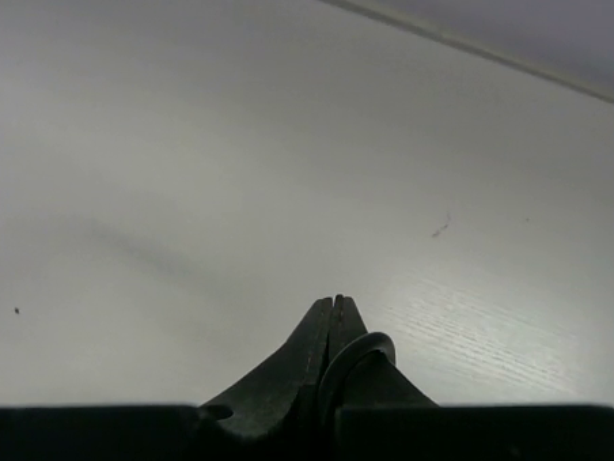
Q: distance from camera to point [61, 366]?
Options: 213 mm | 44 mm | 97 mm | 466 mm
A: 466 mm
Q: Find the distance between point [544, 8] and point [290, 26].
Options: 1065 mm | 514 mm | 248 mm | 119 mm
A: 248 mm
Q: Between point [470, 363] and point [61, 366], what's the distance?
Options: 343 mm | 670 mm
A: 343 mm
Q: What depth does the camera see point [290, 26] at?
Options: 176 mm | 558 mm | 380 mm | 259 mm
A: 558 mm
